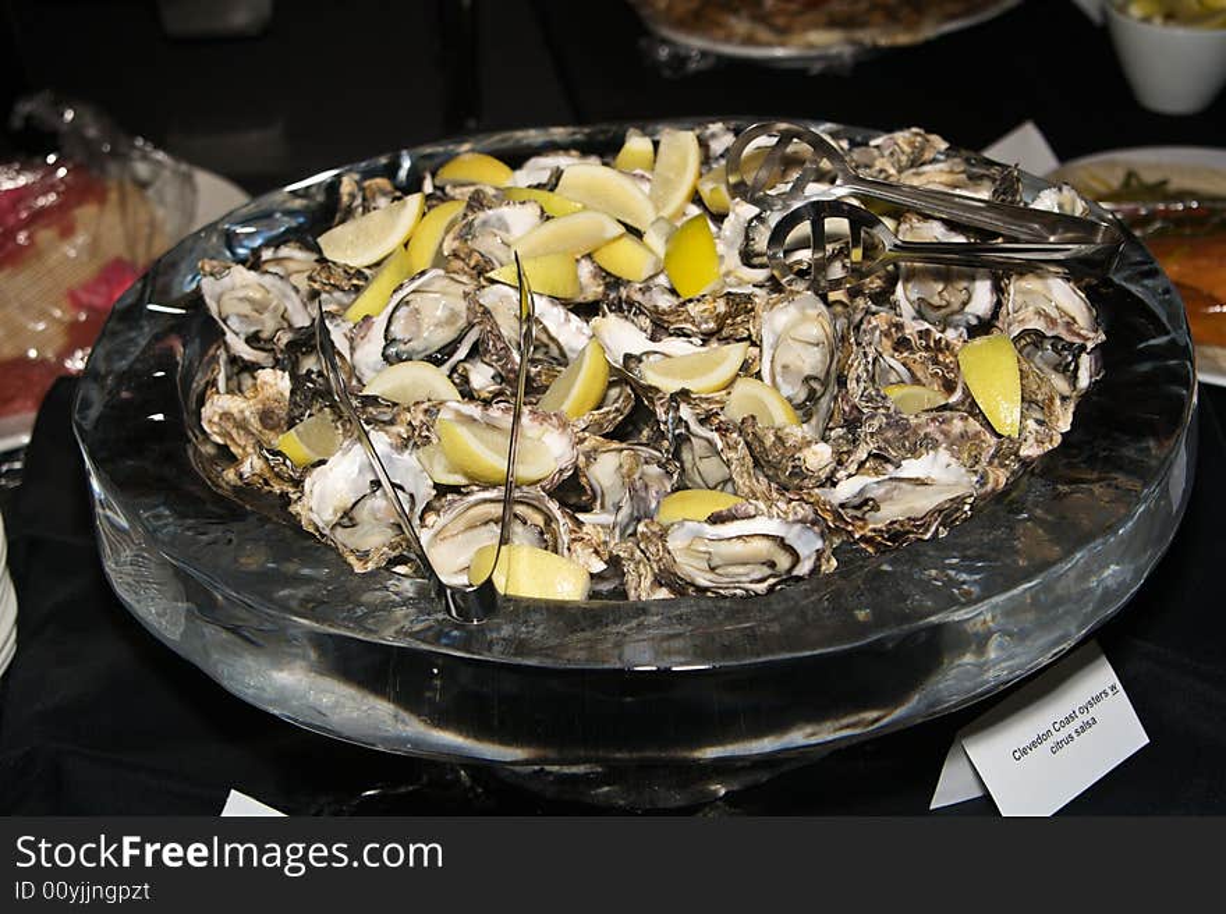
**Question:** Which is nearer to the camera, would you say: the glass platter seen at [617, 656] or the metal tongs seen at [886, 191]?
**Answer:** the glass platter

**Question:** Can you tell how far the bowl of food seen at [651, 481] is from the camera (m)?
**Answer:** 1.056 meters

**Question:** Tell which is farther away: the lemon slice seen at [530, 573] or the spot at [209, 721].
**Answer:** the spot at [209, 721]

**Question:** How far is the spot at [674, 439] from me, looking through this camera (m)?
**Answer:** 1.069 meters

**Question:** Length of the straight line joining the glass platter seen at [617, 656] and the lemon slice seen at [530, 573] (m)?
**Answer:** 0.072 meters

